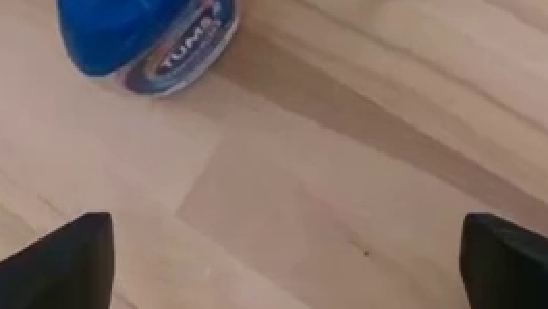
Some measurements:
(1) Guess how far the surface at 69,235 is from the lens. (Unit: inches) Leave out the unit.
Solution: 3.7
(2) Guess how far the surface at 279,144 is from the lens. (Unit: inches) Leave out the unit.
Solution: 12.3
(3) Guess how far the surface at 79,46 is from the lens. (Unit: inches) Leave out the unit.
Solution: 9.7
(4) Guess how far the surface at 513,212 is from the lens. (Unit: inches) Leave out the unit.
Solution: 11.6
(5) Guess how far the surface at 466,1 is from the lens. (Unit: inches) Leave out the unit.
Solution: 12.0
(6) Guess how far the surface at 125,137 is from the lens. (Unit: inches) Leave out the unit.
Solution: 12.8
